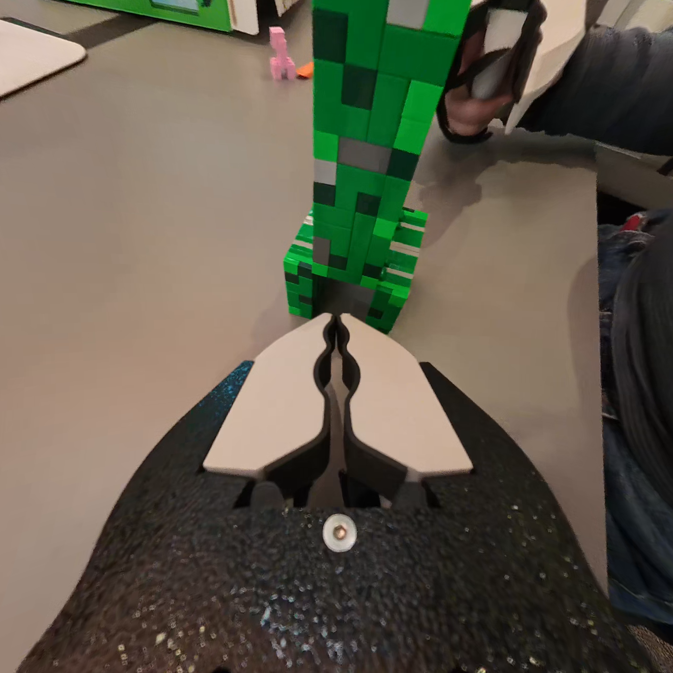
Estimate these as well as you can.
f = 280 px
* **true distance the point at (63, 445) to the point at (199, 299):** 10 centimeters
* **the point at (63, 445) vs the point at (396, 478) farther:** The point at (63, 445)
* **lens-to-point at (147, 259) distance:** 19 centimeters
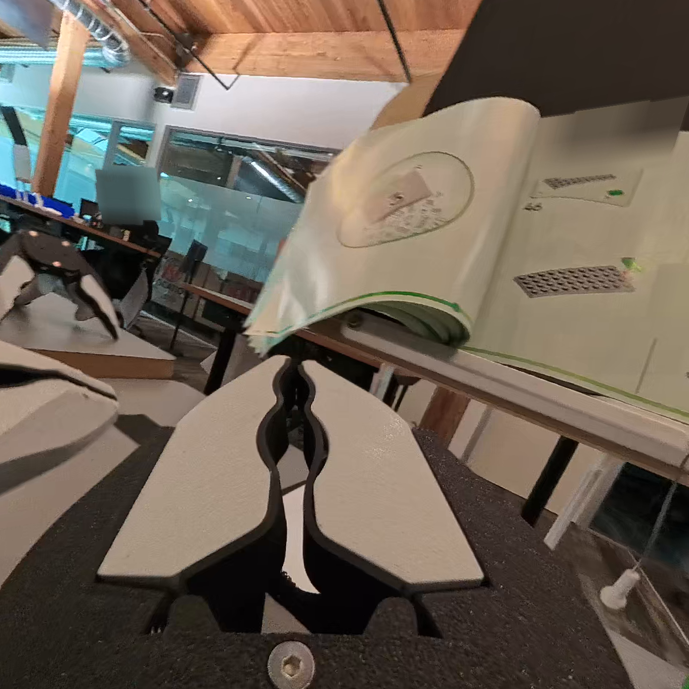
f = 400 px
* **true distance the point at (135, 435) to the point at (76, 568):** 32 centimeters
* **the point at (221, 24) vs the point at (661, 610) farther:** The point at (221, 24)
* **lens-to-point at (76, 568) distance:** 5 centimeters
